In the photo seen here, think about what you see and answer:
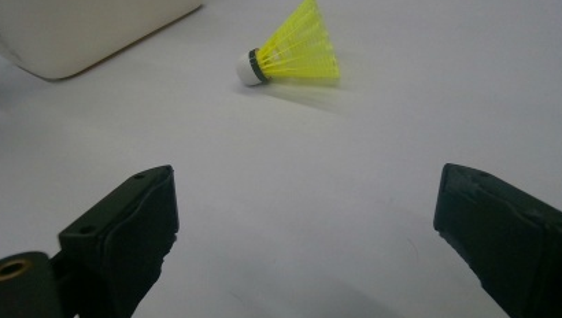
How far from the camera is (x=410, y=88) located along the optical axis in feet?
0.721

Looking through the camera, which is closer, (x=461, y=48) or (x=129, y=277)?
(x=129, y=277)

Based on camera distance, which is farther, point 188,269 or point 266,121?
point 266,121

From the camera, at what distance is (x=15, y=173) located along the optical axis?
22.2cm

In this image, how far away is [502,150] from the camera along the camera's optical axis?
168mm

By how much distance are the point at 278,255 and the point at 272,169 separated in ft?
0.187

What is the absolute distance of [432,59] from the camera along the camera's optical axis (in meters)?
0.243

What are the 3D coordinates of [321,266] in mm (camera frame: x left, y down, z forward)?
(-19, 50, 137)

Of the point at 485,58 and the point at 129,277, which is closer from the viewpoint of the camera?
the point at 129,277

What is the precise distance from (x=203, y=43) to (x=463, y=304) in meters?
0.331

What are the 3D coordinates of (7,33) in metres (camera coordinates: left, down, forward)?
(0.256, -0.118, 0.277)

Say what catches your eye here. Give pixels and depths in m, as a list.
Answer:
- box [78, 26]: 0.302 m

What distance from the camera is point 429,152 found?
174mm

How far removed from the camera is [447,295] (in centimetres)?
12.1

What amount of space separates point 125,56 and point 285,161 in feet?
0.886

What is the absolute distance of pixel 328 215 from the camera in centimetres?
15.5

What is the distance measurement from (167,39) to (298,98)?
8.79 inches

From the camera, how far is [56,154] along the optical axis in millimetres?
232
